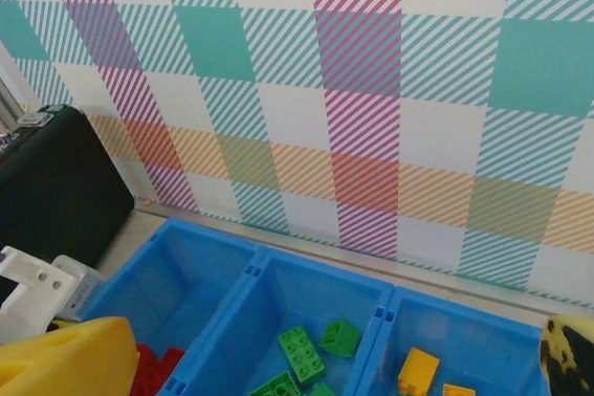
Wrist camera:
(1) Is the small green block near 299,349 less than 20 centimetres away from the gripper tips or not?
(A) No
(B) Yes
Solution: A
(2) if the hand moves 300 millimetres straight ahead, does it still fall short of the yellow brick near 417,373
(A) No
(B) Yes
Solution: A
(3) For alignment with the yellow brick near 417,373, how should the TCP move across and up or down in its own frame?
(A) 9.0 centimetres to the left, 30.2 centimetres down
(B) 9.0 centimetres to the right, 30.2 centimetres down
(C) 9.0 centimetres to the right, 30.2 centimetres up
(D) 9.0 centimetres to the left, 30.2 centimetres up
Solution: B
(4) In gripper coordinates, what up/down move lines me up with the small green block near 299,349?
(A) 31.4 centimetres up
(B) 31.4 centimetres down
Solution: B
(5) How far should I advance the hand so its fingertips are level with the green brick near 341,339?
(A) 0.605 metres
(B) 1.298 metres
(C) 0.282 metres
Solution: C
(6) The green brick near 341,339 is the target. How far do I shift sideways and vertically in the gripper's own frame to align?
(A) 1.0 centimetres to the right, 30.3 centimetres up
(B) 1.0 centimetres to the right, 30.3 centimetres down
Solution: B
